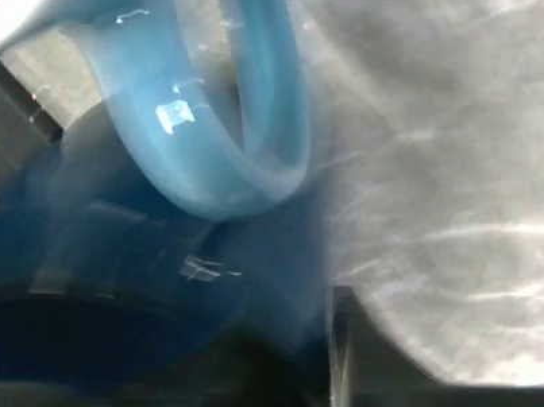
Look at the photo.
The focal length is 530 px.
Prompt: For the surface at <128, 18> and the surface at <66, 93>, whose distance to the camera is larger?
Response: The surface at <66, 93>

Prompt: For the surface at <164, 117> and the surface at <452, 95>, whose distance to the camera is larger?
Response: The surface at <452, 95>

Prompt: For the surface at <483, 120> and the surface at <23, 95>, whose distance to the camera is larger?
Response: The surface at <23, 95>

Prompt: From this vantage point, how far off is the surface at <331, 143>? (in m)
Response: Around 0.166 metres

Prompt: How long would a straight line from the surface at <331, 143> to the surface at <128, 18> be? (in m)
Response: Around 0.104 metres

